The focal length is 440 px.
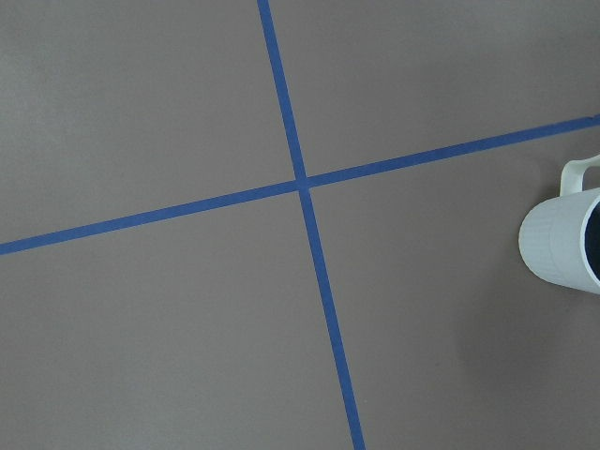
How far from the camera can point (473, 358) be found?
39.0cm

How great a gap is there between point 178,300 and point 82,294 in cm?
8.8

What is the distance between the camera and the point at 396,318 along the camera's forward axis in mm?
393

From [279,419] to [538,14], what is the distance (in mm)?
437

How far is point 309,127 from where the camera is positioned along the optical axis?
0.399 meters

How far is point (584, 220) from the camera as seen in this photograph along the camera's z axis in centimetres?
30.1

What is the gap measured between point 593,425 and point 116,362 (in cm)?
43.3

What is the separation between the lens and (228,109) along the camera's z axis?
0.401 m

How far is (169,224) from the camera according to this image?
1.308 feet

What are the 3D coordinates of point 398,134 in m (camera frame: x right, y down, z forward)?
(0.090, -0.085, 0.397)

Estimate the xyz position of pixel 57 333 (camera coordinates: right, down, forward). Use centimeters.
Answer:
(-22.2, 9.7, 39.8)

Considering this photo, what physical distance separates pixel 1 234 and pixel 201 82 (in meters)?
0.233

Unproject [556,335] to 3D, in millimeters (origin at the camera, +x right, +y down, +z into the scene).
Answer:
(229, 96, 389)

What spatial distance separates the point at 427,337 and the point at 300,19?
0.312 m

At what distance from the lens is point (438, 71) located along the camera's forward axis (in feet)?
1.303

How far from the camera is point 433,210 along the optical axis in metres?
0.394

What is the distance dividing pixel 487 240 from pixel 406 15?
0.218 meters

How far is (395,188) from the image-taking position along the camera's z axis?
1.297 feet
